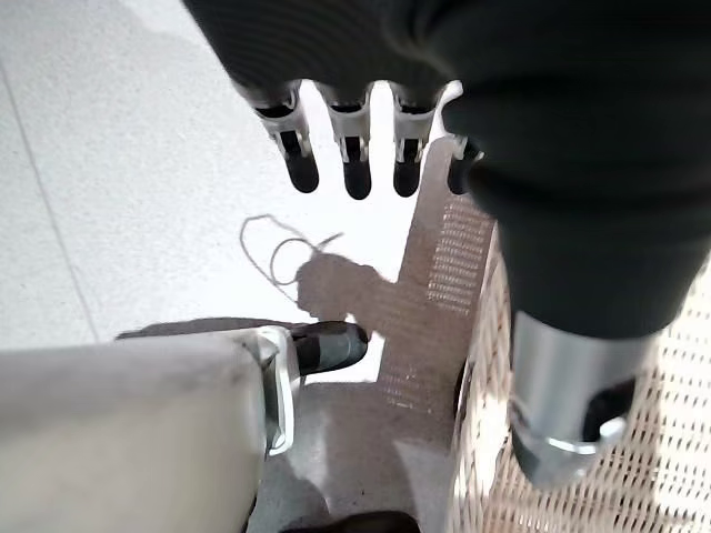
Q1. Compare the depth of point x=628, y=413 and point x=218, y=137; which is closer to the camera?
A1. Point x=628, y=413

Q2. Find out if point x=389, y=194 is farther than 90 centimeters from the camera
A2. No

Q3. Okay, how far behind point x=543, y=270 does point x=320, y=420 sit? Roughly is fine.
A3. Roughly 45 centimeters

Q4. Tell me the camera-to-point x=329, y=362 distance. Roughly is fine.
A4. Roughly 49 centimeters

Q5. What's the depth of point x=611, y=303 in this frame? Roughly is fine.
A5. Roughly 6 centimeters

